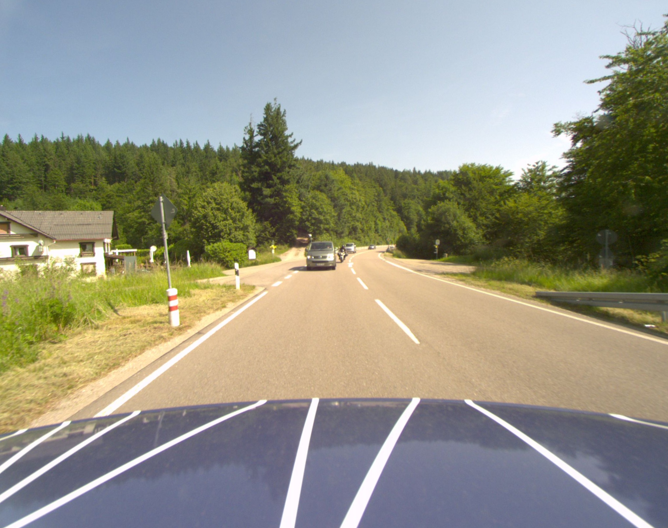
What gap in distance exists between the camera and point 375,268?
69.6ft

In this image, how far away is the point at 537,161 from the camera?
1981 inches

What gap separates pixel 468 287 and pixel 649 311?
6.24 meters

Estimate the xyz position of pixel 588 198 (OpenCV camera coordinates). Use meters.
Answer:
(18.22, -4.75, 22.38)

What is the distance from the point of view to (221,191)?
4318 centimetres

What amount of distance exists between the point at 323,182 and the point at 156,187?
39747 mm

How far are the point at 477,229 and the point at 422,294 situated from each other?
3653cm

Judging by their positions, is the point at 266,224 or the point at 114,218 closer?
the point at 114,218

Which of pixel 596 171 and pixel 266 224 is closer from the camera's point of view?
pixel 596 171

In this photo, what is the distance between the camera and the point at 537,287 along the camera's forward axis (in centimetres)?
1077

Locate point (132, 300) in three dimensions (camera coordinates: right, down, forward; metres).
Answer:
(-5.60, 1.01, 7.98)

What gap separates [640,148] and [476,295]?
14.0 metres

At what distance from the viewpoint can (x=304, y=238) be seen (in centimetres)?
6519

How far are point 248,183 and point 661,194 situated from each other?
60539 millimetres

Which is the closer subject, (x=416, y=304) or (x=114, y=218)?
(x=416, y=304)

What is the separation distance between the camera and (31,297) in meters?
5.82

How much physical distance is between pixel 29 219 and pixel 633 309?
51986 mm

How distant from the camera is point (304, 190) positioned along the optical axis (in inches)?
2484

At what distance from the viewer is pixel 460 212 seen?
4363 centimetres

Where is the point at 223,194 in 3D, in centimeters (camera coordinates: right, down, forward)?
(-1663, -1042, 4348)

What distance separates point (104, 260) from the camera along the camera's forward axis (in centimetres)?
3660

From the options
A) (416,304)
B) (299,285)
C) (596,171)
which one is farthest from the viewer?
(596,171)

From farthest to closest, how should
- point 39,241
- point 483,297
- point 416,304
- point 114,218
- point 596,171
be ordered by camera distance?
point 114,218, point 39,241, point 596,171, point 483,297, point 416,304
